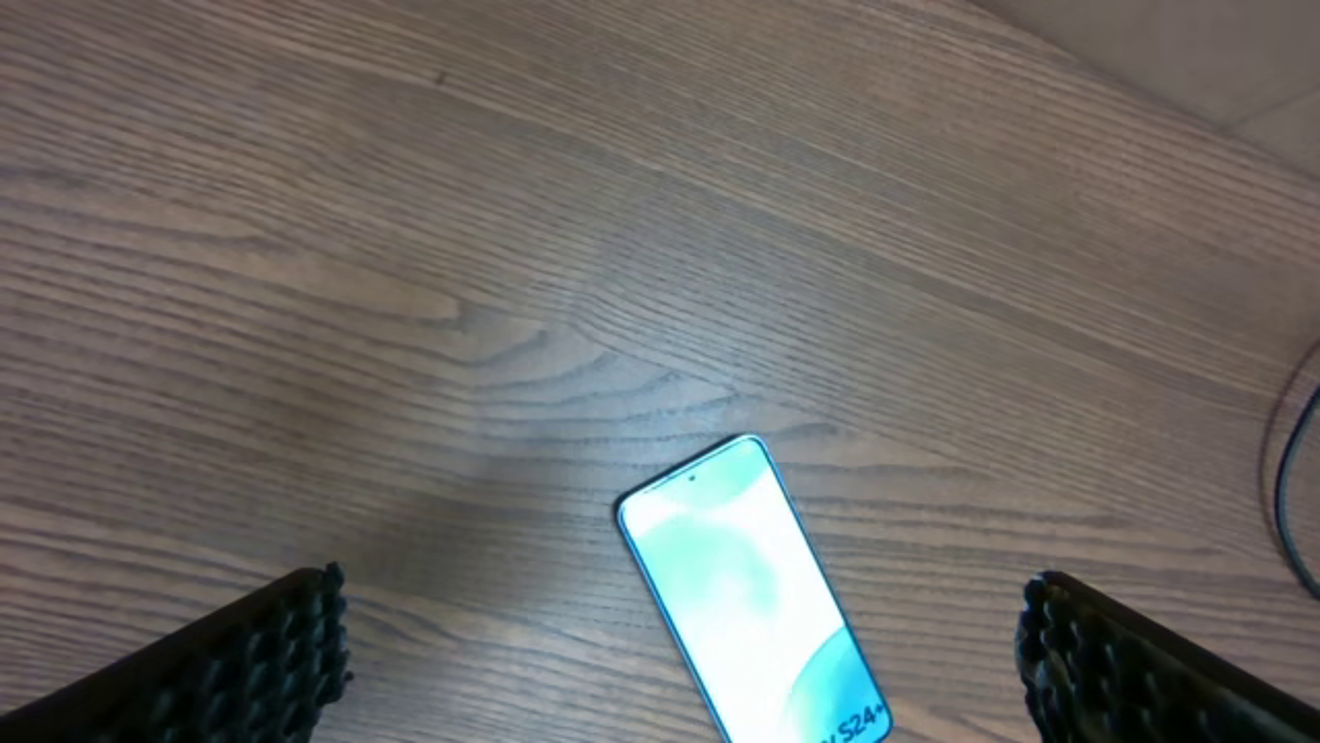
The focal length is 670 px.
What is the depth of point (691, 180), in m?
0.321
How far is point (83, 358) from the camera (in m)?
0.252
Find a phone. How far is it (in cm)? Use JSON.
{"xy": [712, 529], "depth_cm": 29.8}
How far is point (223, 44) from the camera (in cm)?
27.5
